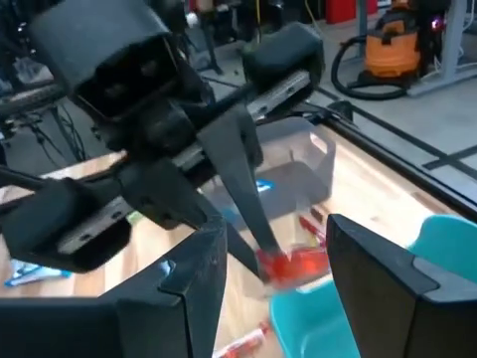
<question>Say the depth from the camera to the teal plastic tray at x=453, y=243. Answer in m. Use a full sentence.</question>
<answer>Measured from the camera, the teal plastic tray at x=453, y=243 is 0.307 m away.</answer>
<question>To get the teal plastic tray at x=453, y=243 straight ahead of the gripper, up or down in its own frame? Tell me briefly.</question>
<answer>Shift down.</answer>
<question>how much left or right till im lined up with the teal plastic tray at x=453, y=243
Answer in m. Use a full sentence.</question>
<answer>The left/right gap between the gripper fingers and the teal plastic tray at x=453, y=243 measures 0.178 m to the right.</answer>
